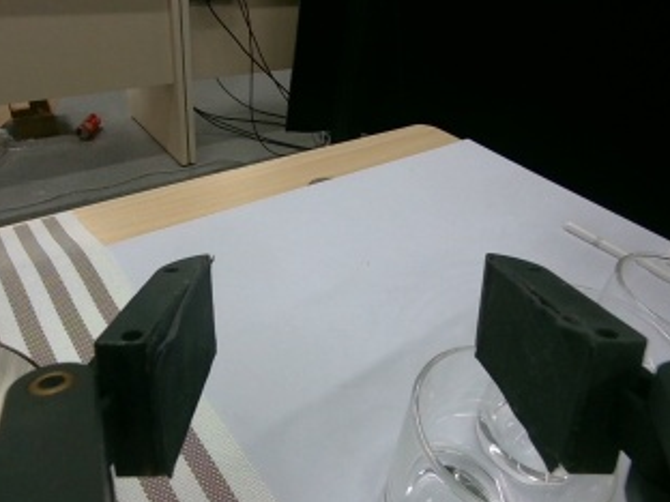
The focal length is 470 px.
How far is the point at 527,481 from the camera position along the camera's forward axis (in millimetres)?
234

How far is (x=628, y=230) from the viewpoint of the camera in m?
0.473

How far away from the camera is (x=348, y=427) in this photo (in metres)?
0.257

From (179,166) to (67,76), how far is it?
0.519 metres

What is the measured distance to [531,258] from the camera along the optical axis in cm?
41.2

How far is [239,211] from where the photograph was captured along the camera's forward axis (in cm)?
41.0

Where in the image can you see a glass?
(456, 447)

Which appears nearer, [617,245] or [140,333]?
[140,333]

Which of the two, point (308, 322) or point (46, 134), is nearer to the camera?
point (308, 322)

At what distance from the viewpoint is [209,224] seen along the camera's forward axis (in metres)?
0.389

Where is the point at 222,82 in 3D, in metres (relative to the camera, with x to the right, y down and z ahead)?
(-0.601, -0.897, 2.450)

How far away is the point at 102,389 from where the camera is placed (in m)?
0.065

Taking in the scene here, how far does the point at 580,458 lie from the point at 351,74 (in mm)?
1582

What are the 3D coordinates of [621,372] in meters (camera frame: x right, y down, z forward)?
(0.042, 0.018, 0.071)

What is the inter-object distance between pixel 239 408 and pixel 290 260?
136 mm

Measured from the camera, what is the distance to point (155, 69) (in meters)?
1.552

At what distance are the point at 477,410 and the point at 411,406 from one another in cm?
7.3

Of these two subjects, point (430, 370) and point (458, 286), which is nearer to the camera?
point (430, 370)
